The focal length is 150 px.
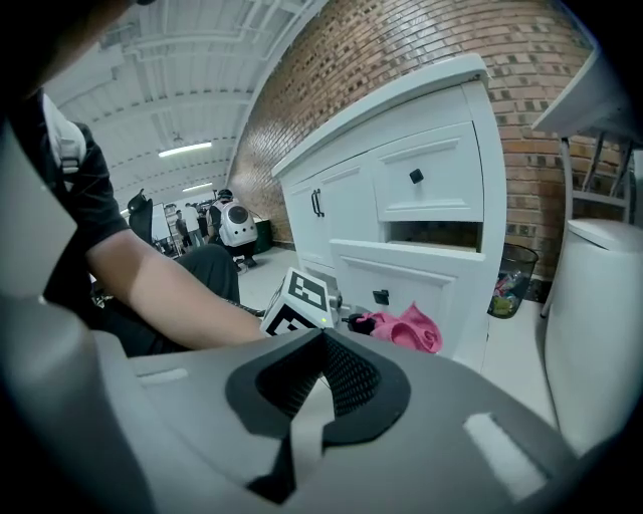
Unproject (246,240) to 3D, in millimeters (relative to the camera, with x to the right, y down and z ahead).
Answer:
(-801, -156, 1474)

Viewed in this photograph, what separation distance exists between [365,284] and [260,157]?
9.204ft

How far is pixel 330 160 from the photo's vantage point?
53.0 centimetres

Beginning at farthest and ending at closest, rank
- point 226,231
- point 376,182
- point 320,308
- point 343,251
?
point 226,231, point 376,182, point 343,251, point 320,308

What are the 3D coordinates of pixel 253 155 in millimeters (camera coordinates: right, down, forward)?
(-1320, -1890, 2406)

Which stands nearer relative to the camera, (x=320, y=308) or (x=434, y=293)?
(x=320, y=308)

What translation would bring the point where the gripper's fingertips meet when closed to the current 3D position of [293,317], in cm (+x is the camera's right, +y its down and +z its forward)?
(-2.4, 1.1, 4.1)

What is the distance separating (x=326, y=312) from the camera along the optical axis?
0.532 ft

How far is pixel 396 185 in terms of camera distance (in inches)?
14.96

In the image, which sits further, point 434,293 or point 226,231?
point 226,231

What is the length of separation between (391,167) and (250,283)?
139.0 centimetres

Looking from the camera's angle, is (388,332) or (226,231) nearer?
(388,332)

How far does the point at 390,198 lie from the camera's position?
0.409m

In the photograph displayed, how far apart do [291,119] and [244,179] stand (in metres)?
2.590

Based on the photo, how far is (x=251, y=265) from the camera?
1.811 meters

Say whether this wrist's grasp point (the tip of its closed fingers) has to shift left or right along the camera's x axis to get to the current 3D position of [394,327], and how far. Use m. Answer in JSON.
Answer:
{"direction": "right", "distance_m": 0.091}

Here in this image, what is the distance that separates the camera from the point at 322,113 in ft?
3.274

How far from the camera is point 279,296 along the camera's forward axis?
0.148 meters

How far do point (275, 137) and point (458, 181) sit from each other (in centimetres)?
217.0

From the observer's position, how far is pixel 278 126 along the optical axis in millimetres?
1522

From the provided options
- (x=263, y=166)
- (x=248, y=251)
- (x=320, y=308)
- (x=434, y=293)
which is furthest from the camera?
(x=263, y=166)

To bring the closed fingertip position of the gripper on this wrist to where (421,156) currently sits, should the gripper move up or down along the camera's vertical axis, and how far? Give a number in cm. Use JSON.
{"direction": "up", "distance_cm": 29.8}

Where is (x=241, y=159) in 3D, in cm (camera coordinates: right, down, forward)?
(-202.9, -238.1, 311.5)

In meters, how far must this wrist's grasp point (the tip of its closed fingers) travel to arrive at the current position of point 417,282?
0.189

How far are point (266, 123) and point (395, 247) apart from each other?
2.593 metres

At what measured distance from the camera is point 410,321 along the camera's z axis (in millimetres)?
183

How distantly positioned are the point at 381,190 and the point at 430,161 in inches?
6.36
